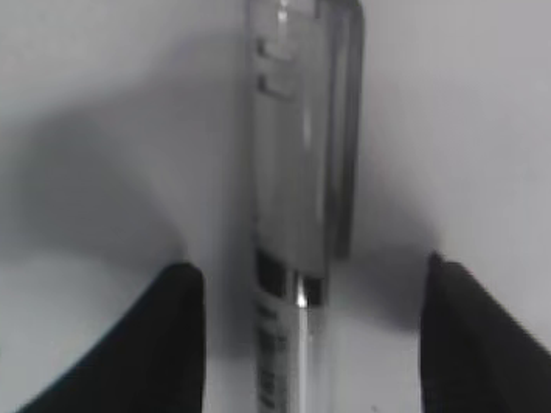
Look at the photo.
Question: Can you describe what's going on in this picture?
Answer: A blurry, clear tube-like object with dark markings runs from the top to the bottom of the view over a pale grey surface. Two dark gripper fingers reach in from the lower corners, one on each side of it, and soft shadows fall on the surface.

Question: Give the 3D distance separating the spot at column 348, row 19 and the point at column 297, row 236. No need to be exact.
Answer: 0.03 metres

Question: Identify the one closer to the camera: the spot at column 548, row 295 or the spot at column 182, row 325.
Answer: the spot at column 182, row 325

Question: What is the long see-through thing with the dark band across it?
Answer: It looks like a clear plastic syringe, though the picture is blurry.

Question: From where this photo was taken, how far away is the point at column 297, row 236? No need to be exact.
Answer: 0.11 metres

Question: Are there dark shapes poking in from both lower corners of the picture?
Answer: Yes, there are.

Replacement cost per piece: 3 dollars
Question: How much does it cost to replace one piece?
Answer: 3 dollars

